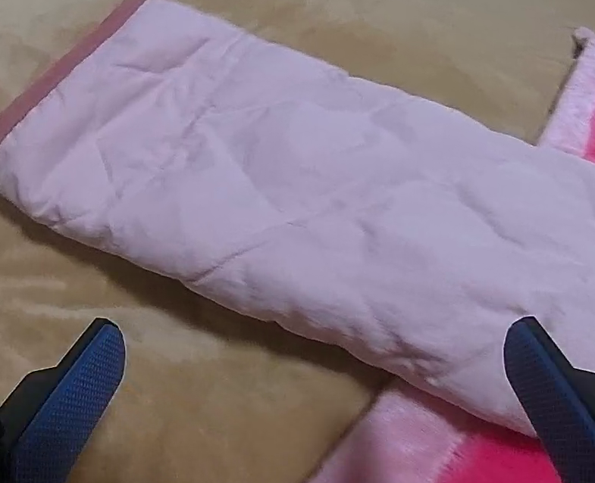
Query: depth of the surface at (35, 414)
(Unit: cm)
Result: 7.3 cm.
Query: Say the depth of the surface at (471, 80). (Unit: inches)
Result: 12.3 in.
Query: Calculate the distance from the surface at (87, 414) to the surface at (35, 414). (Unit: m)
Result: 0.020 m.
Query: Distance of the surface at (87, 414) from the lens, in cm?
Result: 9.2 cm.
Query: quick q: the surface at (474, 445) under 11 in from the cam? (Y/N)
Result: Y.
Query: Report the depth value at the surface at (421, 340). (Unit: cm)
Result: 15.5 cm.
